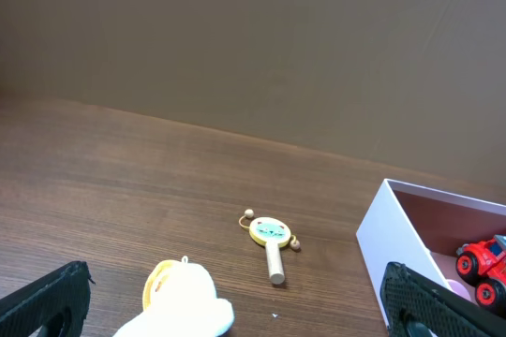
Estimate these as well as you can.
- TCP to the red fire truck along tool axis: 18.6 cm
- range to the rattle from gripper tips: 26.9 cm
- sideways move to the red fire truck: 29.0 cm to the right
